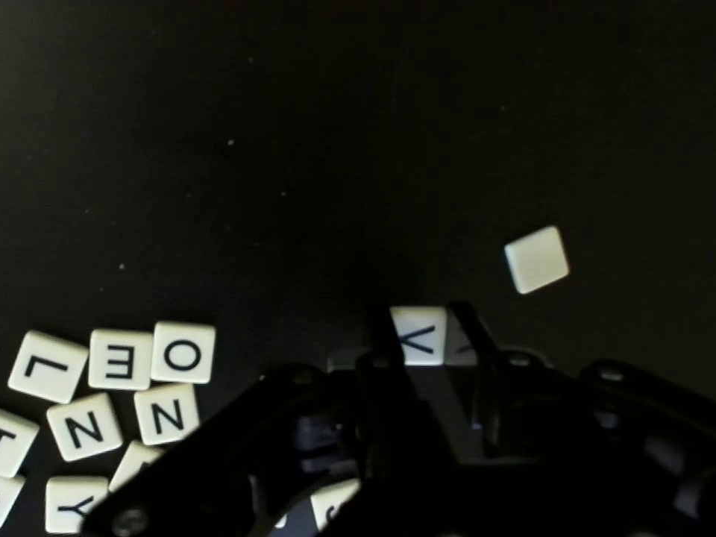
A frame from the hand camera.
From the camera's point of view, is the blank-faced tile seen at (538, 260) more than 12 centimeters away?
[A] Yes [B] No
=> A
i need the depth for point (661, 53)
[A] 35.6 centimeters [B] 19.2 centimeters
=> B
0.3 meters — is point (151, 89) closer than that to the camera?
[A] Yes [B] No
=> A
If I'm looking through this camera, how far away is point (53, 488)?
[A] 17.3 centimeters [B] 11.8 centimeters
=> A
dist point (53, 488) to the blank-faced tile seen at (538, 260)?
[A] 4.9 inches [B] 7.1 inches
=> B
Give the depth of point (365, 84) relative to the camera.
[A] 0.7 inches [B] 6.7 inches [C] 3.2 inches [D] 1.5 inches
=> B
